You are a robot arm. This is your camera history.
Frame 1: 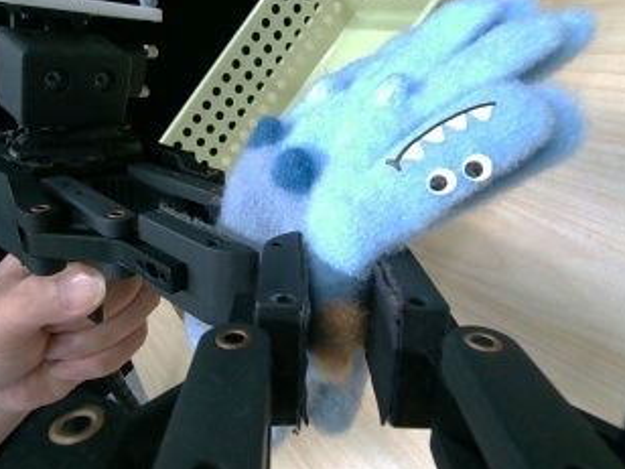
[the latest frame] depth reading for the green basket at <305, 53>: 42.0 centimetres.
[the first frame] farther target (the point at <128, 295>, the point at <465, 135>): The point at <128, 295>.
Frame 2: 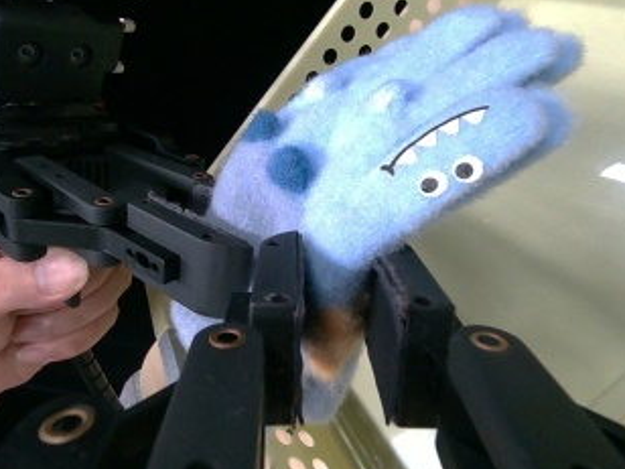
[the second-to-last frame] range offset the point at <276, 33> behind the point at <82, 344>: 21.5 centimetres.
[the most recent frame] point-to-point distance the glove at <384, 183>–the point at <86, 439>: 6.5 centimetres.
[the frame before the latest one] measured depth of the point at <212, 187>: 16.7 centimetres.
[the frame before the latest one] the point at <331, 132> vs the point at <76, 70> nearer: The point at <331, 132>.
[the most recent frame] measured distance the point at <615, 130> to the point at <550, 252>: 6.0 centimetres.
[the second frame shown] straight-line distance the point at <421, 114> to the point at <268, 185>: 5.1 centimetres.
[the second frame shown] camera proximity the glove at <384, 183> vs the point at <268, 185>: The glove at <384, 183>.
